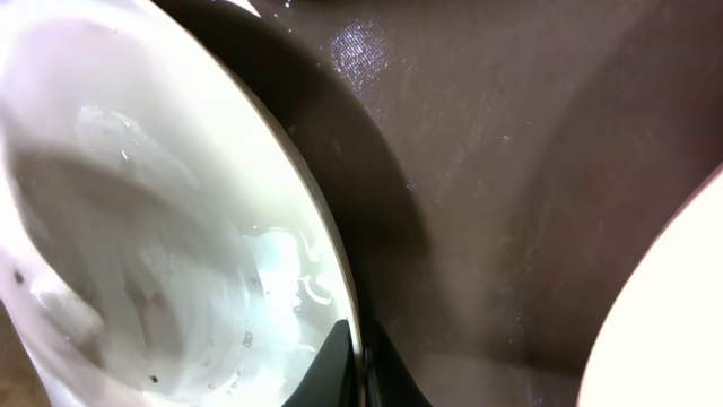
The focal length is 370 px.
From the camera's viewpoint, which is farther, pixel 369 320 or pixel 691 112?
pixel 369 320

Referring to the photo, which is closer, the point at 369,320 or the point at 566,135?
the point at 566,135

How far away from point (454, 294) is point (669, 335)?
0.134ft

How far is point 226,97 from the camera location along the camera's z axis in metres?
0.084

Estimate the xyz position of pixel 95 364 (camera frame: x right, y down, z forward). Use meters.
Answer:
(-0.098, 0.061, 0.136)

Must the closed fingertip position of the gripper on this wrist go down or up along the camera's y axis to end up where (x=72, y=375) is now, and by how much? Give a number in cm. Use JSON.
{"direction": "down", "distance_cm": 3.1}

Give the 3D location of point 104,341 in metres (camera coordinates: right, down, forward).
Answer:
(-0.092, 0.051, 0.131)

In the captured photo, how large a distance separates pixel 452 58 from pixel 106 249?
118mm

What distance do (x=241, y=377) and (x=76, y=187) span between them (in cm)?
7.9

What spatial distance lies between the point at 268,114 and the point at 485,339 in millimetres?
77

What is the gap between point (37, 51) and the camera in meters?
0.099

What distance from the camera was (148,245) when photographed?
0.111 meters

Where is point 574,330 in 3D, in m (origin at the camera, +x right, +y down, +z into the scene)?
(0.050, 0.030, 0.084)

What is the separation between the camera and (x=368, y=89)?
0.268ft

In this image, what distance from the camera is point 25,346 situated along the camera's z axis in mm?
144

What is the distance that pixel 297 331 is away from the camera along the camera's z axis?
10.2cm

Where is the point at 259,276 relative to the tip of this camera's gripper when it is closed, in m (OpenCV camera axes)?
(-0.027, -0.015, 0.004)

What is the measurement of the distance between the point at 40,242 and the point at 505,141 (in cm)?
15.5

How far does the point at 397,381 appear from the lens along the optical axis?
6.2 cm

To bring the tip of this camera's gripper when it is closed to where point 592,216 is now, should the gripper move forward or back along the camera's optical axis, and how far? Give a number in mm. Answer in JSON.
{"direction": "back", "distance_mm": 20}

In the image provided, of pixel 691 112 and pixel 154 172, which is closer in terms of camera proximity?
pixel 691 112

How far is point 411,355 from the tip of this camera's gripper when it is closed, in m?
0.017

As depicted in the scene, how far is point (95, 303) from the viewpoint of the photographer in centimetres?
12.8

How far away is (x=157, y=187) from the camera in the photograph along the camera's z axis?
0.333 ft

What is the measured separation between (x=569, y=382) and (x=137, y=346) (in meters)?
0.135
